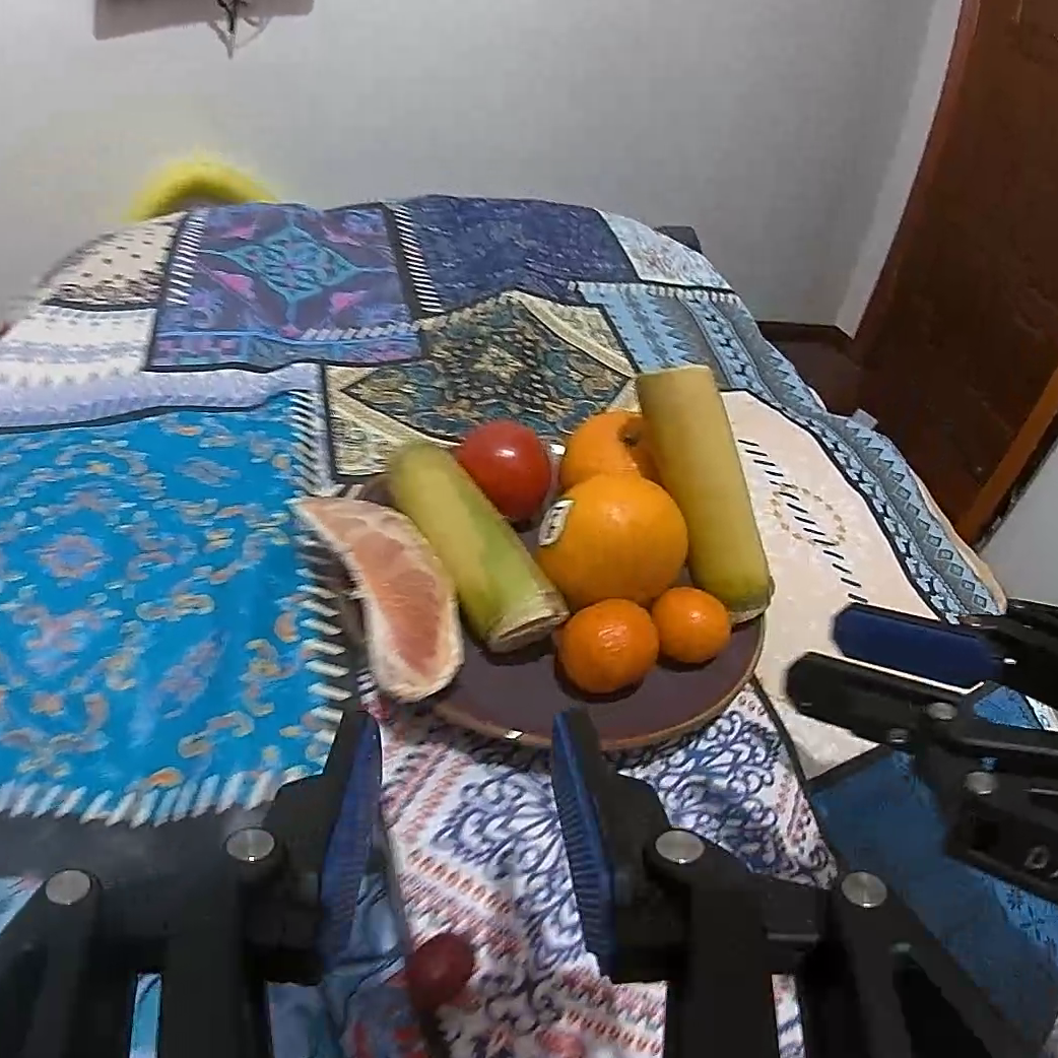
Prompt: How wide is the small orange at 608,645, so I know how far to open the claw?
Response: approx. 0.037 meters

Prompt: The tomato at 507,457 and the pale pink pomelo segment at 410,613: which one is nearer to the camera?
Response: the pale pink pomelo segment

